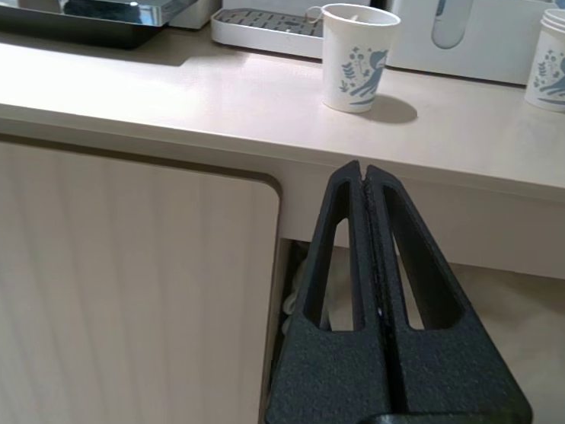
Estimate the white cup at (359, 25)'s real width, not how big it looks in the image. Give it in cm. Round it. I'd put it at 6 centimeters.
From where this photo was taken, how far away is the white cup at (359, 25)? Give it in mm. Roughly 435 millimeters from the viewpoint.
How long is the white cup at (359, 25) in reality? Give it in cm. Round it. close to 11 centimeters
